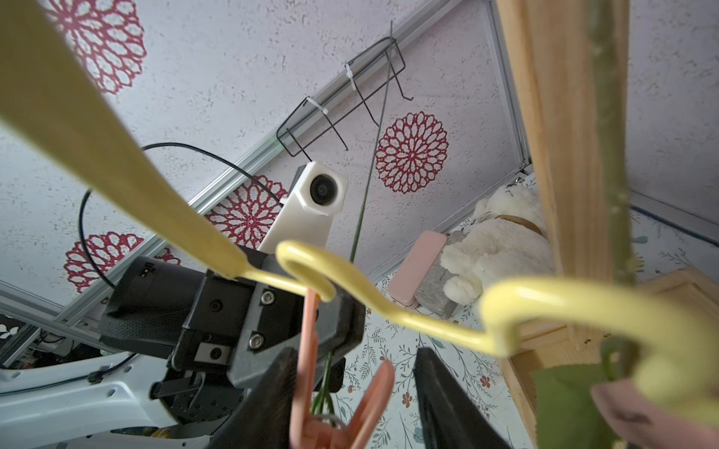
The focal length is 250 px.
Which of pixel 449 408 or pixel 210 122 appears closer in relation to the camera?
pixel 449 408

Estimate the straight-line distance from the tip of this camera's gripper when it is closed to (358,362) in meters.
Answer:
0.46

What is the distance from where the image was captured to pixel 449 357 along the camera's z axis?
0.41 metres

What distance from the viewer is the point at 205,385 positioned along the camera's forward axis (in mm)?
207

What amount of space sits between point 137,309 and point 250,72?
1.222 feet

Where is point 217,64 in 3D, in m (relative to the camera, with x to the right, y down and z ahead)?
(-0.219, -0.229, 0.395)

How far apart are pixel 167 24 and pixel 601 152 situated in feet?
1.71

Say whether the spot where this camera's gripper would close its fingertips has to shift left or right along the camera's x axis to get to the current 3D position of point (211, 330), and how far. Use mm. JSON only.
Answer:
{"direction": "left", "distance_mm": 81}

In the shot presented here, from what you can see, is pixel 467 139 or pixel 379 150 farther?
pixel 467 139

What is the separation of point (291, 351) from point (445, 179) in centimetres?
57.8

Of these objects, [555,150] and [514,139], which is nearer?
[555,150]

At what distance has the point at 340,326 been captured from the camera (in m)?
0.10

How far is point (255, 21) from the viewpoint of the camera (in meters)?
0.38

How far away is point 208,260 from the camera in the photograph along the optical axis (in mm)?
81

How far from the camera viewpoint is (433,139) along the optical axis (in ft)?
1.79

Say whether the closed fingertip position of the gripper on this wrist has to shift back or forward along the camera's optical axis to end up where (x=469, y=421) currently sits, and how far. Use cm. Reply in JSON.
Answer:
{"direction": "back", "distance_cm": 3.1}

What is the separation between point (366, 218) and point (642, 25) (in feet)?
1.61

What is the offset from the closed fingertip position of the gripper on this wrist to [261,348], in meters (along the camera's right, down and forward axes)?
(-0.051, 0.013, 0.038)

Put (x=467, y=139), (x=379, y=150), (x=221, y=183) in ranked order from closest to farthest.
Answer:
(x=221, y=183) → (x=379, y=150) → (x=467, y=139)

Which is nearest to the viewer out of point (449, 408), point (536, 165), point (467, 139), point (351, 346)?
point (449, 408)

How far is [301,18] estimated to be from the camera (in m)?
0.39

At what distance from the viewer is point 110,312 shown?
16.4 cm

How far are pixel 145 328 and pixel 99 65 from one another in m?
0.41

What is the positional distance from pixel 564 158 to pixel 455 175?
17.97 inches

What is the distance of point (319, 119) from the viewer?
0.45 meters

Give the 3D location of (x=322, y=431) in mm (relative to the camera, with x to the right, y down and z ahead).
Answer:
(-11, 64, 82)

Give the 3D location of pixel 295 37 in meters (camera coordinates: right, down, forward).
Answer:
(-0.098, -0.272, 0.402)
